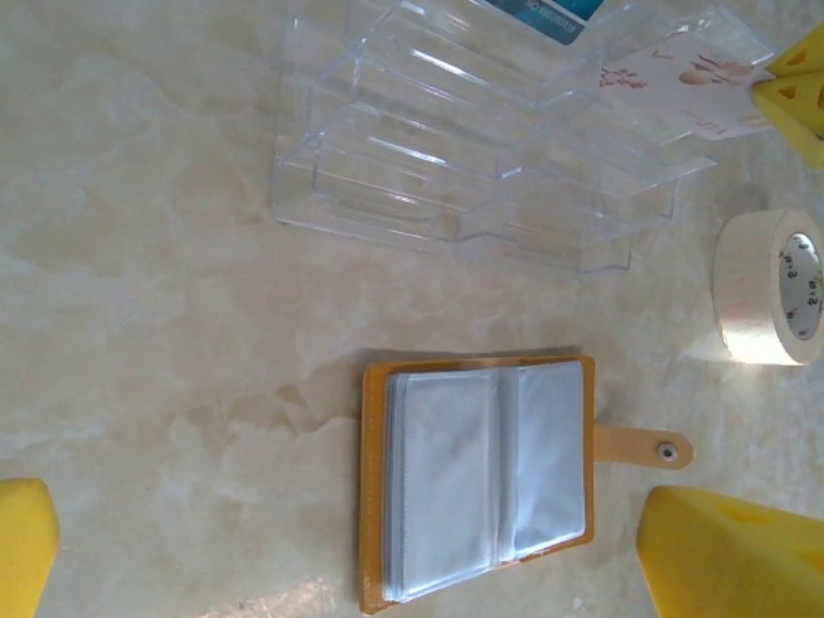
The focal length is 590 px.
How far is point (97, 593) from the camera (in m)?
0.191
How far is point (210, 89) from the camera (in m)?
0.218
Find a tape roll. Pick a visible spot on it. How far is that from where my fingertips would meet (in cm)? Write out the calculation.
Where the fingertips would meet: pixel (346, 514), depth ≈ 9.4 cm
Tape roll: pixel (767, 268), depth ≈ 40.1 cm
Ahead = object depth - fingertip depth = 40.1 - 9.4 = 30.7 cm
Right of the fingertips ≈ 29.3 cm
Down from the fingertips ≈ -5.6 cm
Straight-line distance = sqrt(ahead^2 + right^2 + down^2) = sqrt(30.7^2 + 29.3^2 + (-5.6)^2) = 42.8 cm
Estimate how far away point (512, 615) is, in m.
0.298
